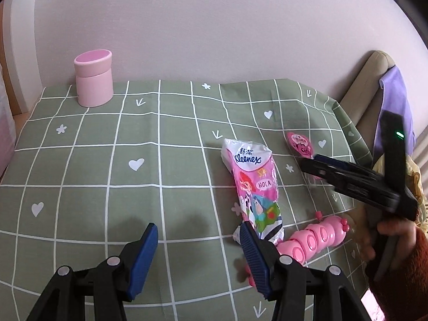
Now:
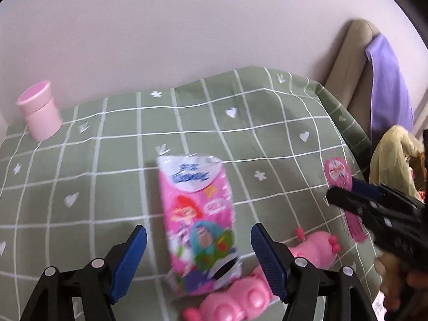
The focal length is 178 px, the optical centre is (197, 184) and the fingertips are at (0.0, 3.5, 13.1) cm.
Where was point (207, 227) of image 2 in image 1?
[258, 199]
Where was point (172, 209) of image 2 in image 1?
[239, 181]
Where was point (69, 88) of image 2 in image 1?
[124, 63]
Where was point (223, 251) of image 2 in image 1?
[271, 218]
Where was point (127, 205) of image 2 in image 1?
[193, 175]
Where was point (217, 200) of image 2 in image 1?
[266, 180]
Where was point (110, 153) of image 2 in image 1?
[171, 129]
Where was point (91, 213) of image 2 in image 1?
[158, 178]
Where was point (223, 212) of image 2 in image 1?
[270, 190]
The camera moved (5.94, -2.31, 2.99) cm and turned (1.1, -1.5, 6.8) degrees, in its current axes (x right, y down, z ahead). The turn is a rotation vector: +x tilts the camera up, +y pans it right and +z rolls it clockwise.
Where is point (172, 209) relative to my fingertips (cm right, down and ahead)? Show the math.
Match in image 1: (239, 181)
Lens distortion: small
With the camera's turn undone = (239, 181) rotated by (-1.1, 1.5, -6.8) degrees = (243, 179)
Disparity in x = 243 - 172 = 71 px
Pixels from centre = 243 - 197 = 46 px
Depth = (focal length × move right - pixels from centre × move ahead) / disparity = (178 × 5.94 - 46 × 2.99) / 71 = (1057.32 - 137.54) / 71 = 919.78 / 71 = 13.0 cm
Right of the camera = (x - centre x) × depth / focal length = (172 - 197) × 13.0 / 178 = -1.8 cm
Down from the camera = (y - centre y) × depth / focal length = (209 - 184) × 13.0 / 178 = 1.8 cm
Offset = (right, down, depth) - fingertips = (-1.8, 1.8, 13.0) - (0.0, 3.5, 13.1) = (-1.8, -1.7, -0.1) cm
Between the fingers? maybe
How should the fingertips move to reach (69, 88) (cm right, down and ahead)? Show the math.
Match in image 1: (124, 63)
Lens distortion: too large to triangulate
Depth ≈ 17.2 cm
Right of the camera ≈ -17.8 cm
Down from the camera ≈ -13.4 cm
Offset = (right, down, depth) - fingertips = (-17.8, -13.4, 17.2) - (0.0, 3.5, 13.1) = (-17.8, -16.9, 4.1) cm
Between the fingers? no
